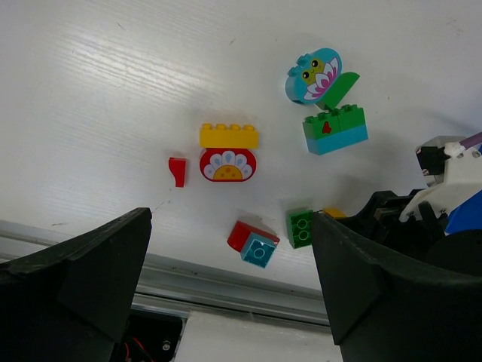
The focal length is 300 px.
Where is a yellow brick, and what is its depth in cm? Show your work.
Location: (220, 136)
Opposite edges: (199, 135), (257, 136)
Apparent span = sqrt((257 - 199)**2 + (136 - 135)**2) = 58 px
Actual span ~ 6.3 cm
Distance = focal length * actual span / apparent span = 300 * 6.3 / 58 = 32.6 cm
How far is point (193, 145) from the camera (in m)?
0.349
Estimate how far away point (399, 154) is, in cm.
39.3
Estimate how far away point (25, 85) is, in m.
0.306
